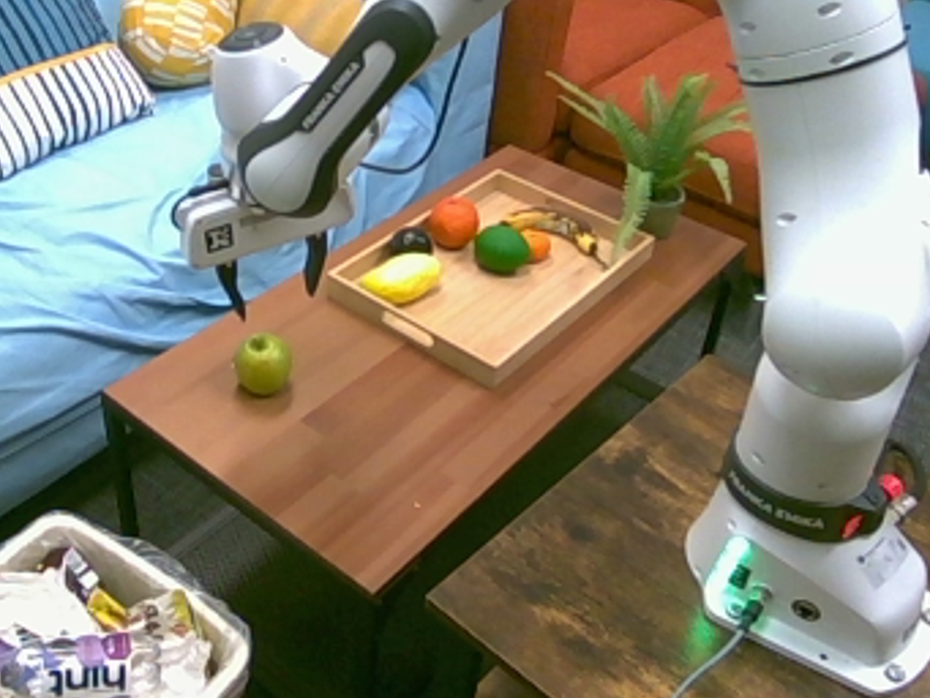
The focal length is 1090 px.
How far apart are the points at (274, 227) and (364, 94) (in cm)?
30.5
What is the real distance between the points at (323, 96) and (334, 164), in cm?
6.7
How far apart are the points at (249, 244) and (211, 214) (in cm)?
6.5
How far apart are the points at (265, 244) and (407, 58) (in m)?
0.366
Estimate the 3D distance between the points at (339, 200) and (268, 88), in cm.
19.3
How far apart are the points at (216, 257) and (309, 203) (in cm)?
21.9
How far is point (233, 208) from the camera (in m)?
1.158
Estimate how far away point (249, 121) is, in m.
1.081
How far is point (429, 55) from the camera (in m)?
0.904
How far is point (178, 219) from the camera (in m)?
1.156
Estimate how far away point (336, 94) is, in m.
0.930
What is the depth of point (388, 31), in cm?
88.7
